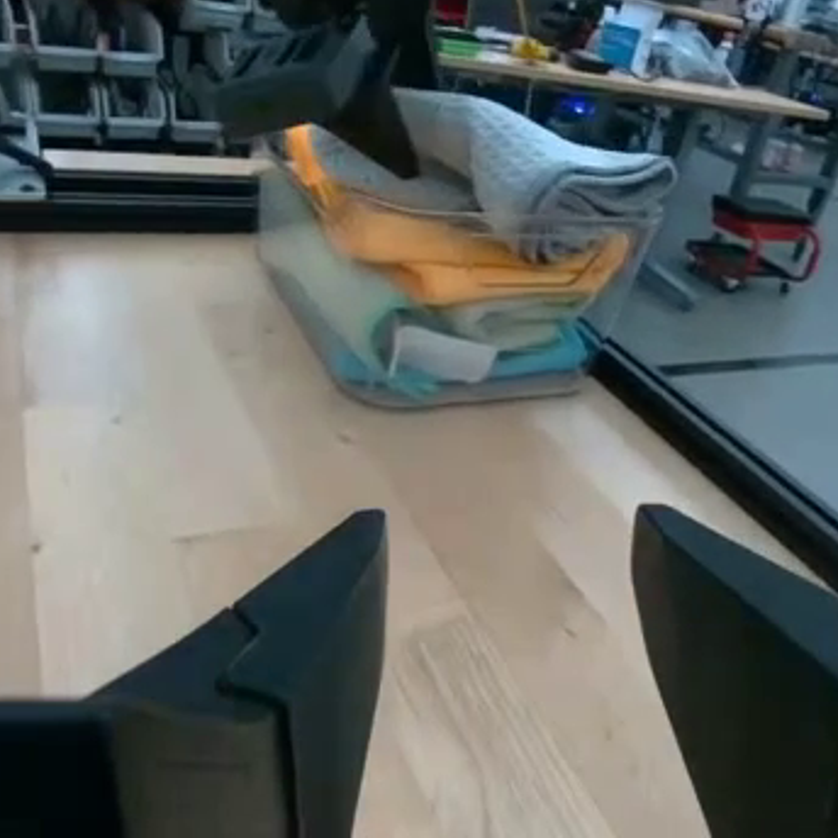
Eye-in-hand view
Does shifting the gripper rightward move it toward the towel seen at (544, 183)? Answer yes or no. Yes
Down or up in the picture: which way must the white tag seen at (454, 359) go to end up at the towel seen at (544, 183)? Up
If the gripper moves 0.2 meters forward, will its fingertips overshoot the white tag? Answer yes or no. No
